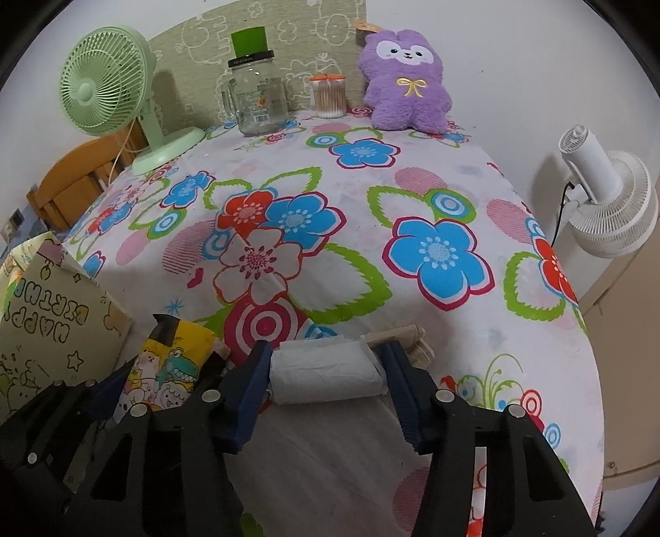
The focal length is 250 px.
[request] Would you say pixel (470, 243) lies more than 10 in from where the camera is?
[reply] nope
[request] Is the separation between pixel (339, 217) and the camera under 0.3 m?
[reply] yep
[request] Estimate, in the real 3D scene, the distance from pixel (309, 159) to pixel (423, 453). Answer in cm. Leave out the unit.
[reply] 28.5
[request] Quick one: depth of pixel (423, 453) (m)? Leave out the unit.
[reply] 0.061
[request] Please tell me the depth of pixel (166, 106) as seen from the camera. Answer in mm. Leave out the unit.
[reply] 389
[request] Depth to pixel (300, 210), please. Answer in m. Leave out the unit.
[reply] 0.204
